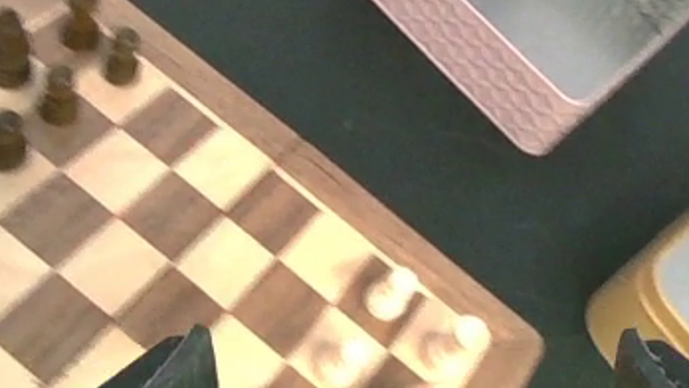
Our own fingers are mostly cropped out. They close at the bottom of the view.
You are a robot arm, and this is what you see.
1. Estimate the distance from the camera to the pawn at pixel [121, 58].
around 12.8 inches
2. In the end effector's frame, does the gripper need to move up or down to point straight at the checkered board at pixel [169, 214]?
down
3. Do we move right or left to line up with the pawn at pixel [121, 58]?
left
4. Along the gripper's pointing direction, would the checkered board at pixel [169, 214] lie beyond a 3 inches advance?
yes
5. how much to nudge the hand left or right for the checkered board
4.0 inches left
